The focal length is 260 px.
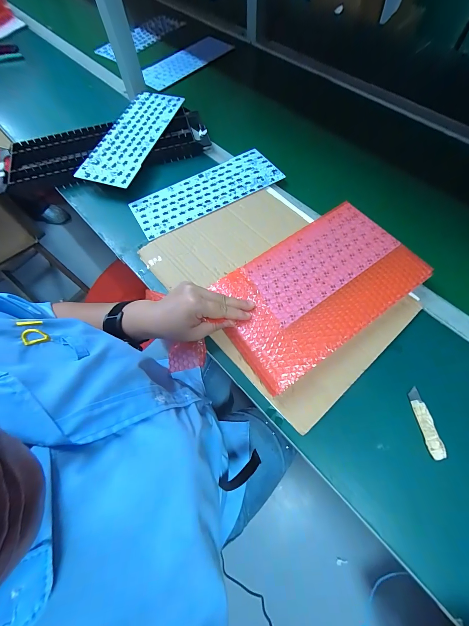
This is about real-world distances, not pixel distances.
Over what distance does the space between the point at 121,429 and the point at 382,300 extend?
38.2 centimetres

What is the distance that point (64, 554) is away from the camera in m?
0.156

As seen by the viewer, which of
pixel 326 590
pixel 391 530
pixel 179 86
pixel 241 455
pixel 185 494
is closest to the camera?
pixel 185 494

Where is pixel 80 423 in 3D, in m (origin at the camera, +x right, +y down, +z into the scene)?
(-0.124, 0.089, 0.210)

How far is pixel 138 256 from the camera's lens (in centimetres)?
48.3

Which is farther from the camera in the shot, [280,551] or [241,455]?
[280,551]

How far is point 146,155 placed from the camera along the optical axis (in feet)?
1.864

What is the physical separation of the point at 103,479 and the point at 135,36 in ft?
4.063

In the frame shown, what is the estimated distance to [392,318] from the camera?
1.354 ft

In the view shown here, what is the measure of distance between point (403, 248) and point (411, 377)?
8.18 inches

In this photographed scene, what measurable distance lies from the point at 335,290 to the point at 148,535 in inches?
14.25

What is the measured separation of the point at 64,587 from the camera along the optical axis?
0.486 ft

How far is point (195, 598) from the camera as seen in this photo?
0.631ft

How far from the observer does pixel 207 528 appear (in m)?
0.230

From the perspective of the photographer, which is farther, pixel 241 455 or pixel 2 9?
pixel 2 9

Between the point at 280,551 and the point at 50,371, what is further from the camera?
the point at 280,551

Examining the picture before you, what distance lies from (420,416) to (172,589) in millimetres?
348

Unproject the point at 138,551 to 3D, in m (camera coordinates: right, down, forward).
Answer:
(-0.065, 0.163, 0.179)

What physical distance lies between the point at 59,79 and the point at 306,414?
49.57 inches

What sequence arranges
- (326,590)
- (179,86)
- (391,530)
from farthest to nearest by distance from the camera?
(326,590), (179,86), (391,530)

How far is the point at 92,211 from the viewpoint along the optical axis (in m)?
0.596

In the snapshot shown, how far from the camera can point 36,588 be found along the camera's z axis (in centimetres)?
13.5

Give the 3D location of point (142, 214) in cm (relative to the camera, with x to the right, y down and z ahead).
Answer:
(-18.4, -19.7, 52.4)
